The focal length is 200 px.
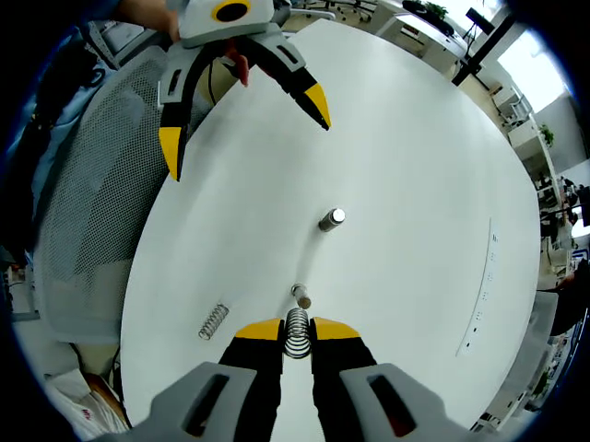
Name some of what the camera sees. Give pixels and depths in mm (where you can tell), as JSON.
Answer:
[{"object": "white power strip", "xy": [484, 284]}, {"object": "loose spring", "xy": [214, 320], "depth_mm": 193}]

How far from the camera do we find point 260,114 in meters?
0.245

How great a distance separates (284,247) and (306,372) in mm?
167

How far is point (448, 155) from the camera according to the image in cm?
27.1

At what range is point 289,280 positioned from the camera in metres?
0.216

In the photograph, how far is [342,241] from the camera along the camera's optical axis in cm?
22.8

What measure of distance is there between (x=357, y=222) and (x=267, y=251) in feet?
0.373

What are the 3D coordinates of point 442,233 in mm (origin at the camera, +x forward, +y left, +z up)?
(244, -226, -8)

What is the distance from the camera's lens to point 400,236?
0.236m

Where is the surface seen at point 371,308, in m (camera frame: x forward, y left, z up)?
(0.219, -0.093, -0.101)

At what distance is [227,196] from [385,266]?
21.7 cm

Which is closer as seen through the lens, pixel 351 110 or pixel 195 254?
pixel 195 254

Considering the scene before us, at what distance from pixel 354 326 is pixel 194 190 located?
26.6cm

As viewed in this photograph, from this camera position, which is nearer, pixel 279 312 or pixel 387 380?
pixel 387 380

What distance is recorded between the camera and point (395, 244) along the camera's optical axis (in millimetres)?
234

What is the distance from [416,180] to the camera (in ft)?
0.826

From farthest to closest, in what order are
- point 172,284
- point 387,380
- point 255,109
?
point 255,109, point 172,284, point 387,380

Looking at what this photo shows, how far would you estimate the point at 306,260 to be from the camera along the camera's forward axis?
22.1 centimetres
